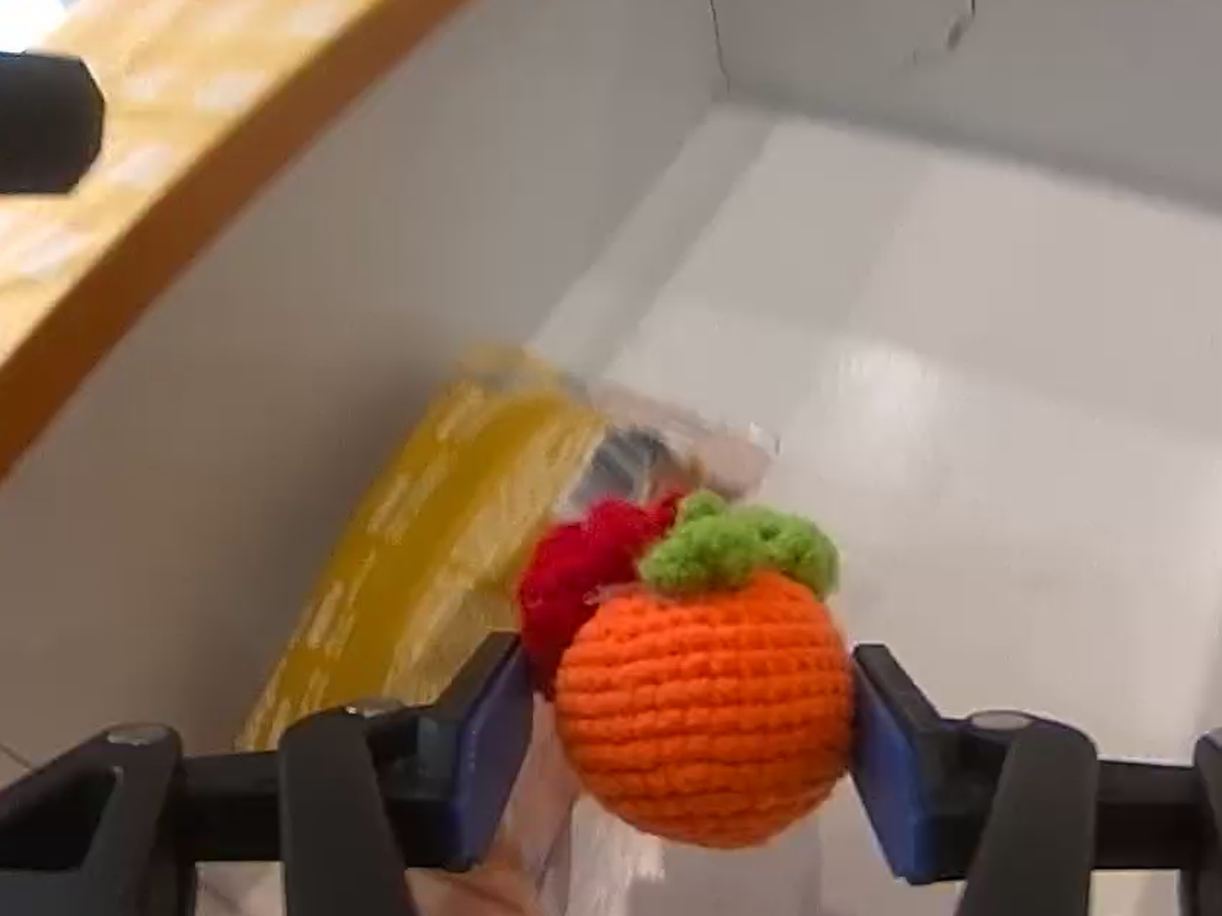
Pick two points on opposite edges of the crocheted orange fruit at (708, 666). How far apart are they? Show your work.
True span ≈ 3.2 cm
Edge pixels: (621, 592), (838, 777)
Span in the image = √((838 − 621)² + (777 − 592)²) = 285 px
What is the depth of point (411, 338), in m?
0.249
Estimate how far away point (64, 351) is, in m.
0.164
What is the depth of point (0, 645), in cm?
16.2
